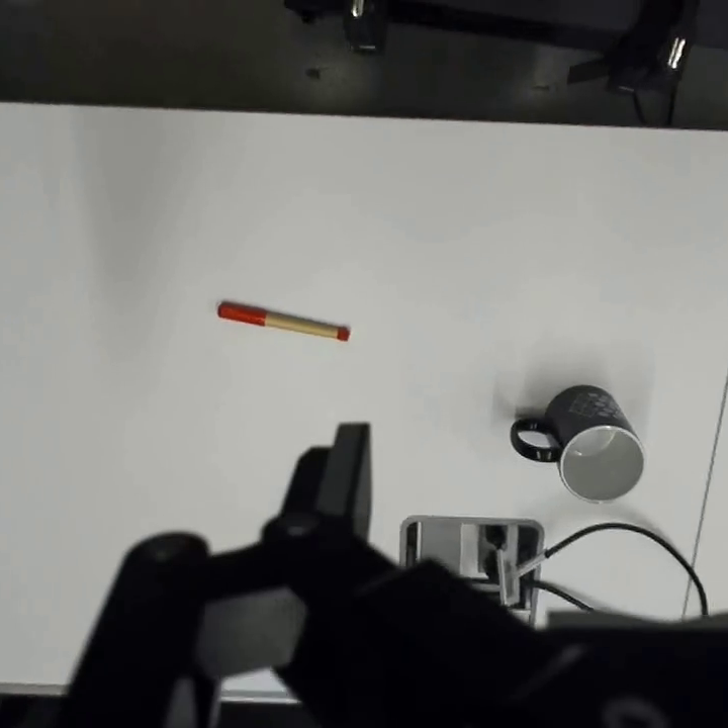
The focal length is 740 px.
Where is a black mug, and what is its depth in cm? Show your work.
Position in the image: (596, 451)
Endpoints: (550, 402), (612, 498)
Size in pixels = sqrt((612 - 550)**2 + (498 - 402)**2) = 114 px
Actual size ~ 11.6 cm
Depth = focal length * actual size / size in pixels = 740 * 11.6 / 114 = 75.3 cm
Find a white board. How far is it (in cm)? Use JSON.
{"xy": [52, 418], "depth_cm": 79.6}
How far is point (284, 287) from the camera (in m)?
0.745
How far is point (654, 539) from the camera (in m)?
0.824
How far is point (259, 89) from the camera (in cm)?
141.1
